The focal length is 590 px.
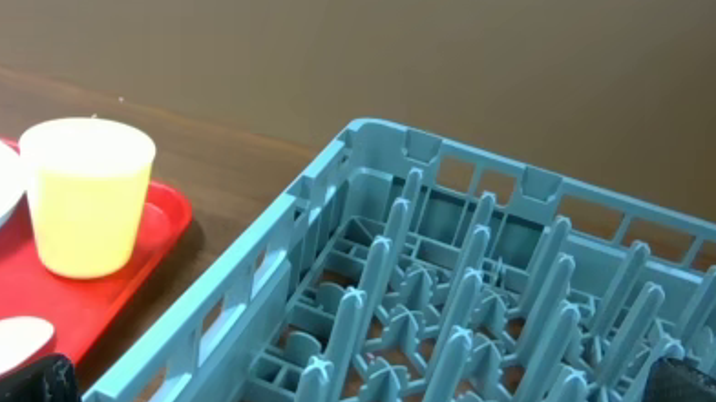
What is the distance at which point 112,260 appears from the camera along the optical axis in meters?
0.376

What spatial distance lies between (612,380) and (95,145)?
1.172 ft

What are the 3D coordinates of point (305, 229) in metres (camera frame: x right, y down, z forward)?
(-0.032, 0.017, 0.372)

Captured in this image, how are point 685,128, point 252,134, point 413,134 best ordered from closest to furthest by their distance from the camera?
1. point 413,134
2. point 685,128
3. point 252,134

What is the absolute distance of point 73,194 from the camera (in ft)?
1.095

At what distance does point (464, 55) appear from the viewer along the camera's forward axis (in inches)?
22.09

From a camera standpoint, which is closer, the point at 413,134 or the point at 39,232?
the point at 39,232

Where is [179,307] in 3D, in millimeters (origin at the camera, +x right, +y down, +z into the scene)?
(-70, 41, 234)

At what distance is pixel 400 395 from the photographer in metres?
0.343

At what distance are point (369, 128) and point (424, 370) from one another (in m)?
0.185

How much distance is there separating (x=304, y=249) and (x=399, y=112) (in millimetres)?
251

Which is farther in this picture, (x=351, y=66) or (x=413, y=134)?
(x=351, y=66)

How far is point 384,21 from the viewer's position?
1.837 feet

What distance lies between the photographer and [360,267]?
0.443 m

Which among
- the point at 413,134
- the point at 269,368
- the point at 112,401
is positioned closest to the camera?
the point at 112,401

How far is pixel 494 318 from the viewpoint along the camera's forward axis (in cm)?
41.0

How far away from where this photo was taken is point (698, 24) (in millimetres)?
514

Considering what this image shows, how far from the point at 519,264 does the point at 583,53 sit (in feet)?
0.695

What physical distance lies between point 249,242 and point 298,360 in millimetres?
93

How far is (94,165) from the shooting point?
35.8cm

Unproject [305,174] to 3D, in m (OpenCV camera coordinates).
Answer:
(-0.031, -0.016, 0.357)

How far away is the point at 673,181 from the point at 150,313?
1.619ft

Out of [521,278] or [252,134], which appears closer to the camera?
[521,278]
